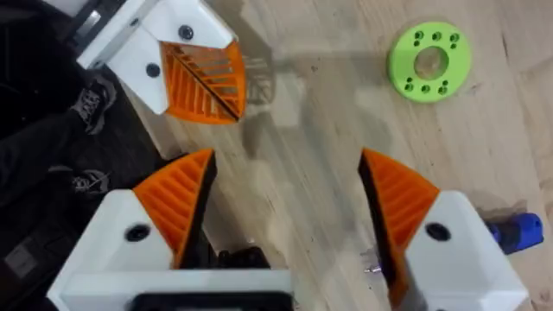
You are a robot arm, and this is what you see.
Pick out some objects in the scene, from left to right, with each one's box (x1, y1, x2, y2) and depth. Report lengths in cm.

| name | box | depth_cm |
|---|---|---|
| blue screwdriver | [365, 213, 543, 273] | 37.9 |
| green plastic ring | [388, 22, 471, 103] | 34.7 |

